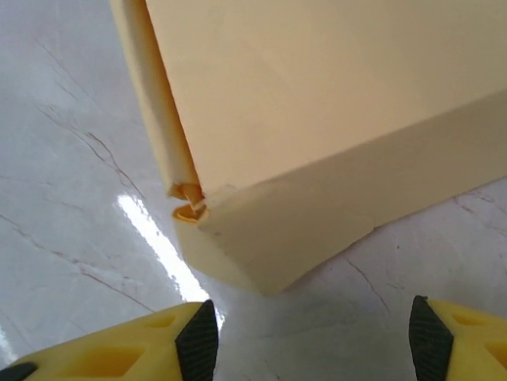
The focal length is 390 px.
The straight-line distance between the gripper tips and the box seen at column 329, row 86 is 6cm.
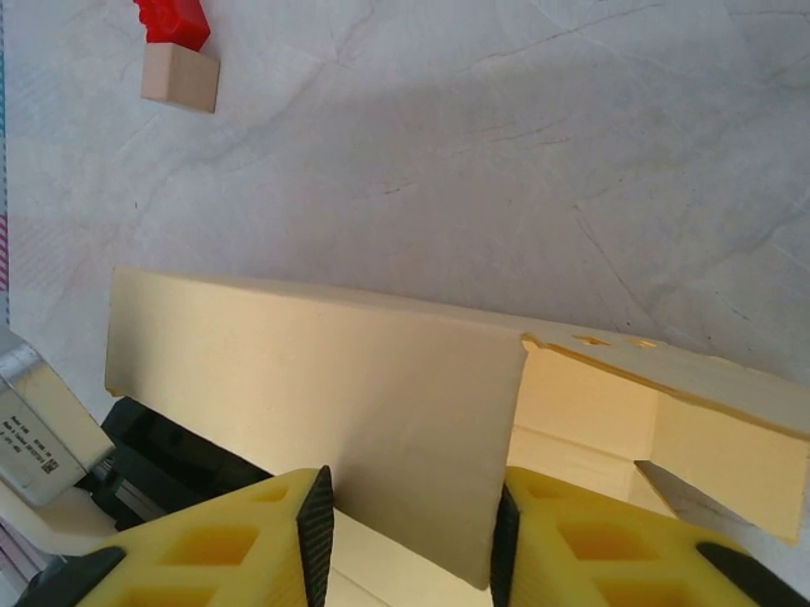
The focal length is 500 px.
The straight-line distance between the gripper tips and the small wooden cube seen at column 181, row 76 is 27cm.
